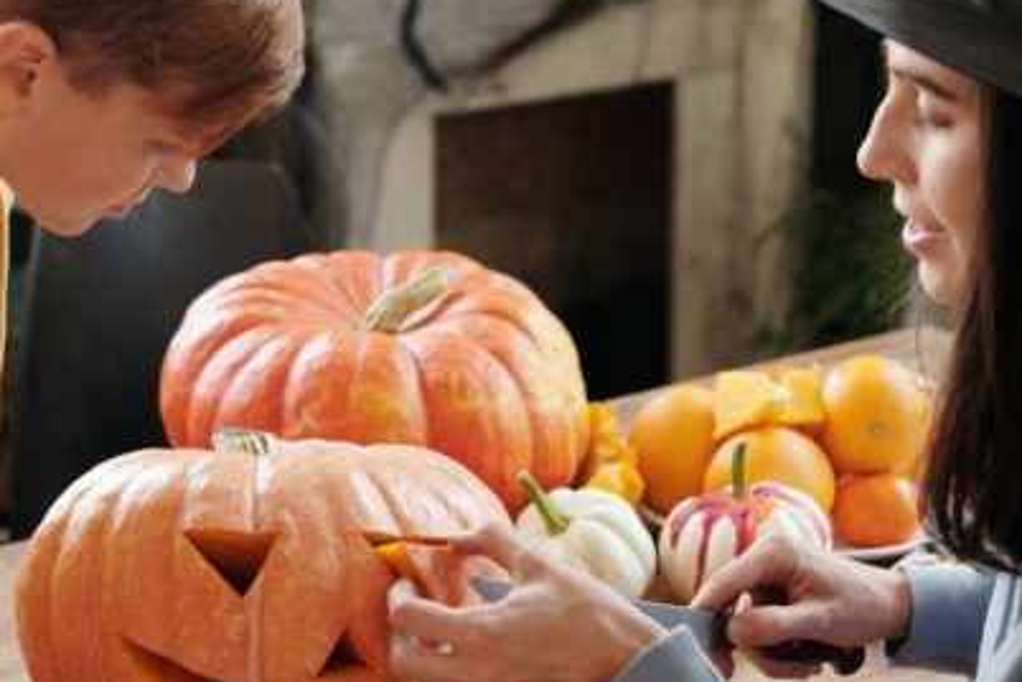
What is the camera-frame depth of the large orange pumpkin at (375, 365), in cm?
191.6
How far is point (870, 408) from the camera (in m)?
1.927
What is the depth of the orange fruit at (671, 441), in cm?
193.9
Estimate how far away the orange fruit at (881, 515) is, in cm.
188.4
